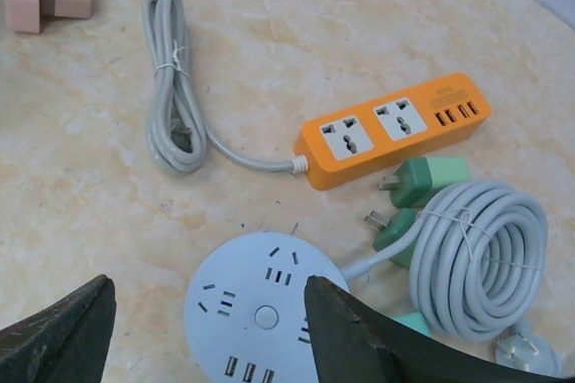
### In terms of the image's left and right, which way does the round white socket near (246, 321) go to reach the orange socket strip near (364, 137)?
Right.

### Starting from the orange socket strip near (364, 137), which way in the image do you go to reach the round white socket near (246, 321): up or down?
Down.

